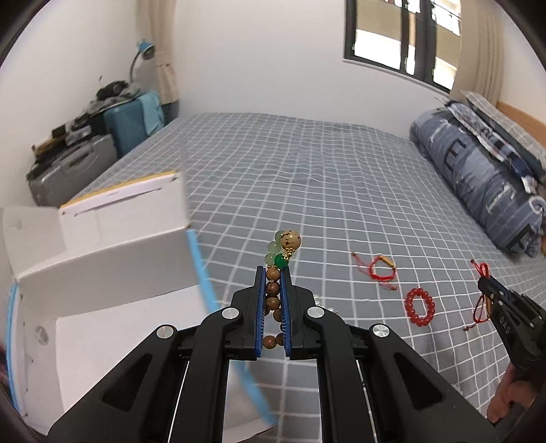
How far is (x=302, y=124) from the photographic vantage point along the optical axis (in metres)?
1.00

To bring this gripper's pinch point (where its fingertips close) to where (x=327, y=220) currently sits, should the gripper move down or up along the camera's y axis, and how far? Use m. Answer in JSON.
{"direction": "up", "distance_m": 0.042}

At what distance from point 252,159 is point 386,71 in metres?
0.91

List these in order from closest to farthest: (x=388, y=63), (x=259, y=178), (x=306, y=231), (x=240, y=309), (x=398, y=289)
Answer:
(x=240, y=309), (x=398, y=289), (x=306, y=231), (x=259, y=178), (x=388, y=63)

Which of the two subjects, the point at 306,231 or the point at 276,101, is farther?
the point at 276,101

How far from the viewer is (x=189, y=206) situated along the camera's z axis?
49.1 cm

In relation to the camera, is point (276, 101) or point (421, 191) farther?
point (276, 101)

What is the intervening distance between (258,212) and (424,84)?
119.6 centimetres

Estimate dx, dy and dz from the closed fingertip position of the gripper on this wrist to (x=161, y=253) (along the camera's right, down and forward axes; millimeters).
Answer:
(-143, 4, 113)

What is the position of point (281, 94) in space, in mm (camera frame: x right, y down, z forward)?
(50, -706, 987)

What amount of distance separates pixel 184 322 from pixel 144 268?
9.6cm

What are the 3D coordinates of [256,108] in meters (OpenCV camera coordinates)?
(-0.089, -0.656, 1.057)

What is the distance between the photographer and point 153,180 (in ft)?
1.36

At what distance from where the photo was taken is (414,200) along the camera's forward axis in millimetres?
589

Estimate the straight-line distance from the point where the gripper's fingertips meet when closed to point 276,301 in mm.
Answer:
26

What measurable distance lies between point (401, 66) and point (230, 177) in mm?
1139

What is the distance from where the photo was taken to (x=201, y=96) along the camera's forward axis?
1.04 meters

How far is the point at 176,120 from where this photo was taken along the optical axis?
103.2 centimetres

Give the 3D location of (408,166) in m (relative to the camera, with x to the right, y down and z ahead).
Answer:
(0.624, -0.260, 0.781)

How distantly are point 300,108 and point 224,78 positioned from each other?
0.47 meters

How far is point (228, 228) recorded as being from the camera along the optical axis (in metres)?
0.43

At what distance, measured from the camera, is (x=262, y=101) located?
102.7 centimetres

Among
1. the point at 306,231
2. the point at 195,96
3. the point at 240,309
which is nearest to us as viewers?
the point at 240,309

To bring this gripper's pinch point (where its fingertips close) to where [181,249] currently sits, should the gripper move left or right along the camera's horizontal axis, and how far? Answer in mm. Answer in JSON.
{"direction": "left", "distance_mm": 117}

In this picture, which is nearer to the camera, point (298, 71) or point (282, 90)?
point (298, 71)

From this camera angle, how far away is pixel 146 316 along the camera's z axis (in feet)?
0.84

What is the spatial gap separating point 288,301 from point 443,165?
104.8 centimetres
